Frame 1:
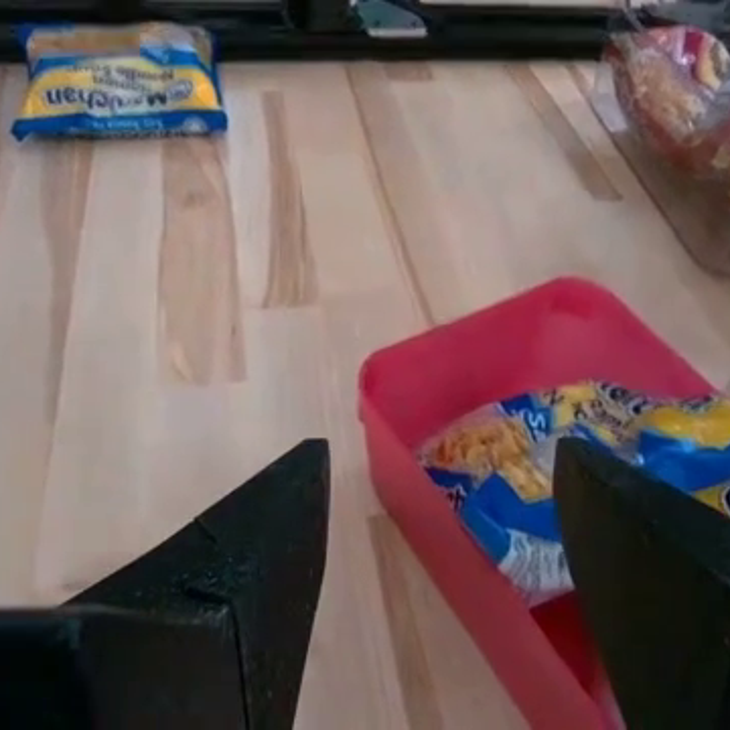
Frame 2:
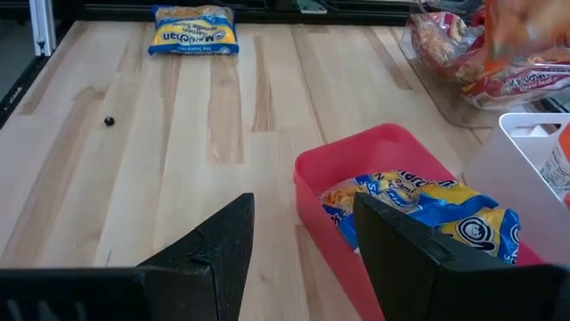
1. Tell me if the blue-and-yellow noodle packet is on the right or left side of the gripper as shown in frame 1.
left
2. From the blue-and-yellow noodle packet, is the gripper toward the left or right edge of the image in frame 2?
right
